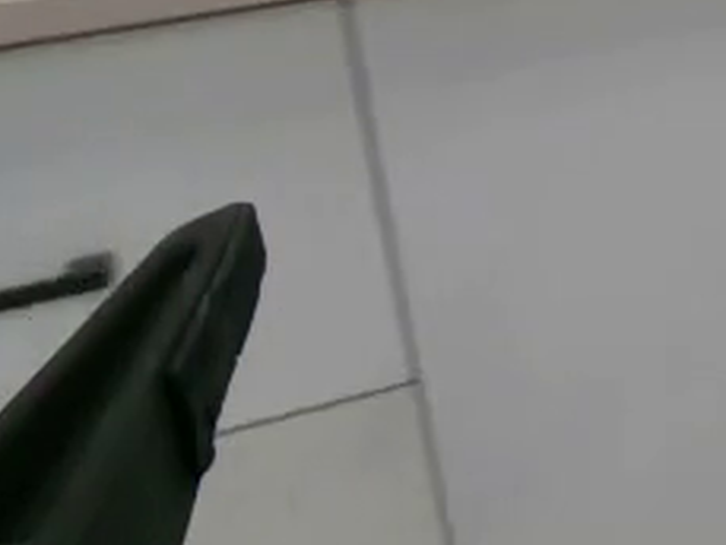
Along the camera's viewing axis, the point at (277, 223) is 22 in out.
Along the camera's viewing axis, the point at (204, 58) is 21 in out.
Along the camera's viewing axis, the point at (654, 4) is 22 in out.
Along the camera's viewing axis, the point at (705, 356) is 25 in out.
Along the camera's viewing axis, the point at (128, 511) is 4 in out.
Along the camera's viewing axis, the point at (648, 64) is 22 in out.
